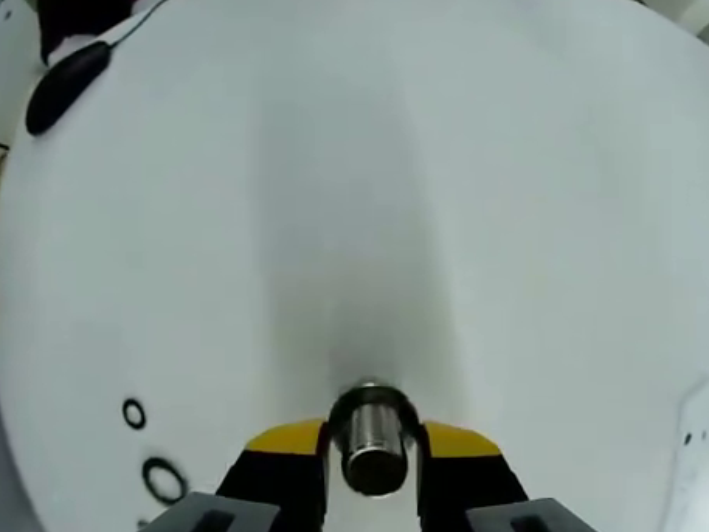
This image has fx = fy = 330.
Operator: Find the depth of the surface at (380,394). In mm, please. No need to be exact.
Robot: 126
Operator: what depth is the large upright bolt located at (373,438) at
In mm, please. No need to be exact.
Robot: 87
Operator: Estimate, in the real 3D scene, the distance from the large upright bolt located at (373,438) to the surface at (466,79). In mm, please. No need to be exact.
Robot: 197
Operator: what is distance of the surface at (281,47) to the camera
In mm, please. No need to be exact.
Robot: 180
